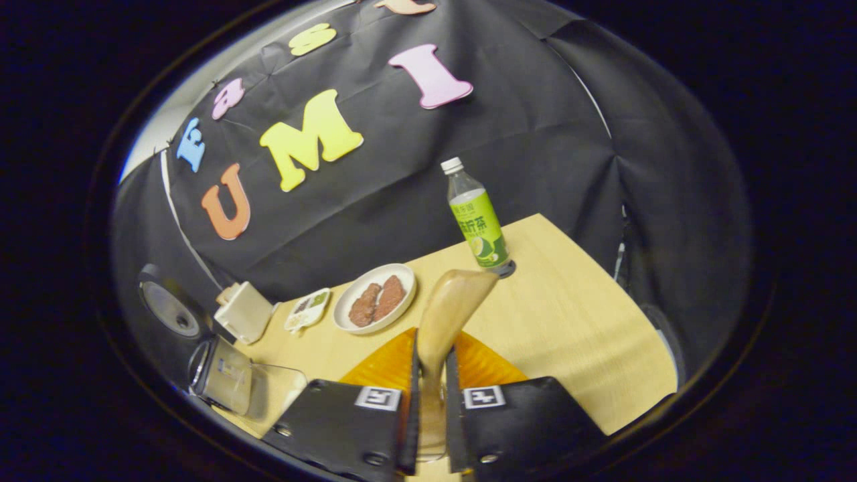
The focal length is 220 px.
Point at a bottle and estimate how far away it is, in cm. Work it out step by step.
Location: (477, 221)
Edge pixels: (458, 226), (493, 209)
Span in the image = sqrt((493 - 458)**2 + (226 - 209)**2) = 39 px
Actual span ~ 6.3 cm
Depth = focal length * actual span / span in the image = 220 * 6.3 / 39 = 35.5 cm
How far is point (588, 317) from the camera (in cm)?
20.3
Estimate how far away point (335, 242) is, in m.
0.703
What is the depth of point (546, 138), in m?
0.492
